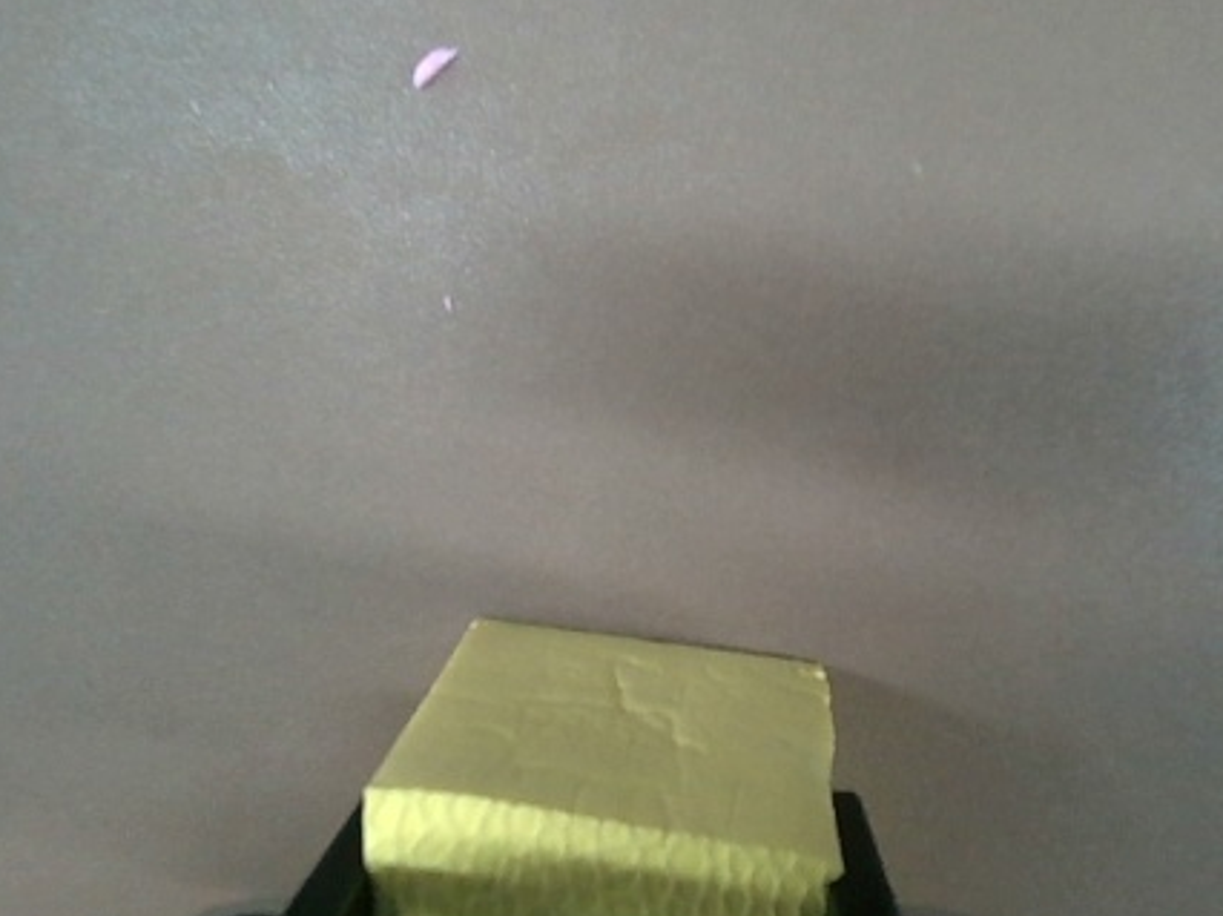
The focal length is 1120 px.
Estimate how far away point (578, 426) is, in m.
0.18
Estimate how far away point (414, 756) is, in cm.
13.9
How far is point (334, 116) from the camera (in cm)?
17.5
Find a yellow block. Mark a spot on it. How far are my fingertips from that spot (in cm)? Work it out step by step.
Where the fingertips would meet: pixel (611, 881), depth ≈ 16.4 cm
Yellow block: pixel (604, 865), depth ≈ 13.1 cm
Ahead = object depth - fingertip depth = 13.1 - 16.4 = -3.3 cm
Right of the fingertips ≈ 0.1 cm
Down from the fingertips ≈ -1.4 cm
Distance = sqrt(ahead^2 + right^2 + down^2) = sqrt((-3.3)^2 + 0.1^2 + (-1.4)^2) = 3.6 cm
